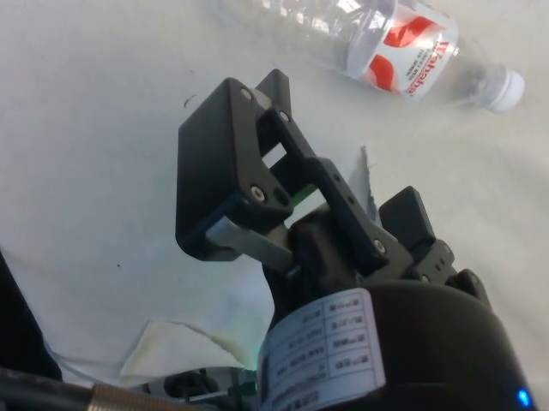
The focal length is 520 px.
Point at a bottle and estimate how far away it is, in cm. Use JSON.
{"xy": [399, 46], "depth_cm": 34.0}
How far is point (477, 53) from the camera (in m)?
0.403
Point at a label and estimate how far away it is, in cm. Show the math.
Location: (418, 46)
Edge pixels: (384, 37), (444, 68)
Span in pixels = sqrt((444 - 384)^2 + (68 - 37)^2) = 68 px
Physical span: about 4.6 cm
Distance from the camera = focal length * physical span / span in pixels = 520 * 4.6 / 68 = 35.2 cm
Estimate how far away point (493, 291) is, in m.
0.556
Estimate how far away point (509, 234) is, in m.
0.510
